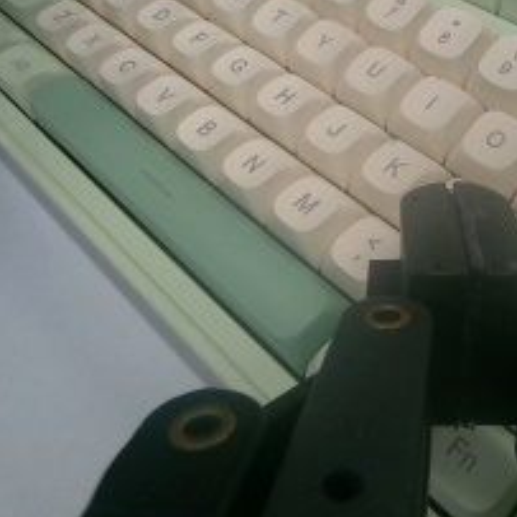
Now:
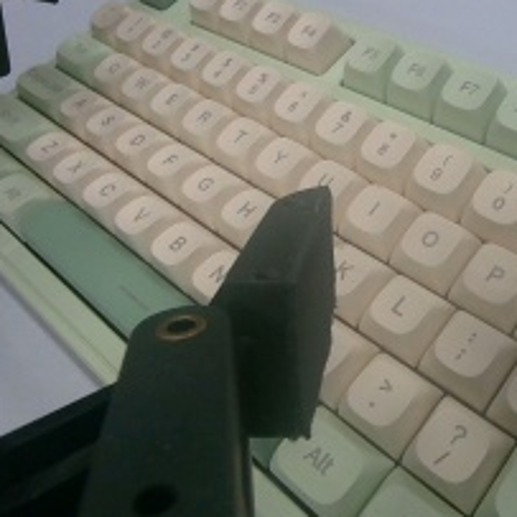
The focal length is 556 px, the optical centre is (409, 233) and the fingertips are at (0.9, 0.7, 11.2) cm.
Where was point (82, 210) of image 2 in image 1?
[96, 87]
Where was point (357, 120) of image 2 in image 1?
[415, 4]
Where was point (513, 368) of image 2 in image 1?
out of view
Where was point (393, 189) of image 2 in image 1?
[453, 83]
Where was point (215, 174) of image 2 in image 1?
[249, 56]
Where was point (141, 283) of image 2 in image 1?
[164, 169]
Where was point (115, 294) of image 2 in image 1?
[136, 179]
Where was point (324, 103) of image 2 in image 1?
out of view
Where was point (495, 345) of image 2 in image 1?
out of view
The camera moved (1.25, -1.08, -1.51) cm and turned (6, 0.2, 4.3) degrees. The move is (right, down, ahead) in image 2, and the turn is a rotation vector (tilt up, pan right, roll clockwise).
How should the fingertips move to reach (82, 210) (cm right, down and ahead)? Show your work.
In image 1: (96, 87)
Lens distortion: small
Corrected for the turn = (96, 87) rotated by (-6, -0.2, -4.3) degrees = (92, 171)
Shift in y = 171 - 210 = -39 px
Pixels from centre = 171 - 233 = -62 px
Depth = (focal length * move down - pixels from centre * move ahead) / shift = (556 * (-1.08) - (-62) * (-1.51)) / (-39) = (-600.48 - 93.62) / (-39) = -694.1 / (-39) = 17.8 cm
Right of the camera = (x - centre x) * depth / focal length = (82 - 409) * 17.8 / 556 = -10.5 cm
Down from the camera = (y - centre y) * depth / focal length = (210 - 233) * 17.8 / 556 = -0.7 cm
From the fingertips = (right, down, depth) - fingertips = (-10.5, -0.7, 17.8) - (0.9, 0.7, 11.2) = (-11.4, -1.4, 6.6) cm
Would closing now pinch that exact spot? no
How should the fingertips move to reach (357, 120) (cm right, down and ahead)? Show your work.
In image 1: (415, 4)
Lens distortion: small
Corrected for the turn = (415, 4) rotated by (-6, -0.2, -4.3) degrees = (398, 70)
Shift in y = 70 - 120 = -50 px
Pixels from centre = 70 - 233 = -163 px
Depth = (focal length * move down - pixels from centre * move ahead) / shift = (556 * (-1.08) - (-163) * (-1.51)) / (-50) = (-600.48 - 246.13) / (-50) = -846.61 / (-50) = 16.9 cm
Right of the camera = (x - centre x) * depth / focal length = (357 - 409) * 16.9 / 556 = -1.6 cm
Down from the camera = (y - centre y) * depth / focal length = (120 - 233) * 16.9 / 556 = -3.4 cm
From the fingertips = (right, down, depth) - fingertips = (-1.6, -3.4, 16.9) - (0.9, 0.7, 11.2) = (-2.5, -4.1, 5.7) cm
Would closing now pinch that exact spot? no
